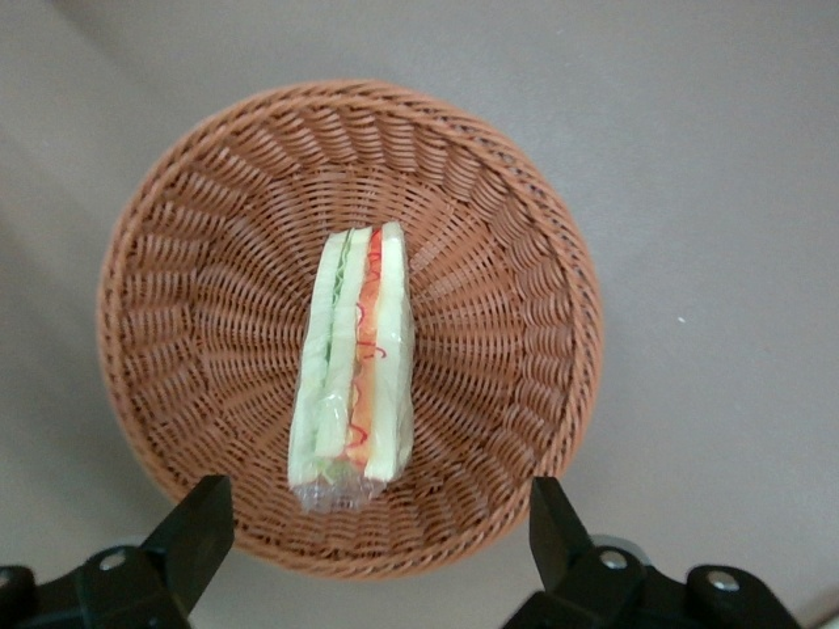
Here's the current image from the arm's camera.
The sandwich: how long, in inches? Answer in JSON.
Answer:
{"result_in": 5.9}
Does the sandwich fit in 5 in of space side to side? Answer in JSON.
Answer:
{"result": true}
Estimate the true distance between the basket at (184,250) and the sandwich at (354,368). Measure in inches. Answer in JSON.
Answer:
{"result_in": 6.0}
Of the sandwich and the basket, which has the smaller depth? Answer in JSON.
Answer:
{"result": "sandwich"}
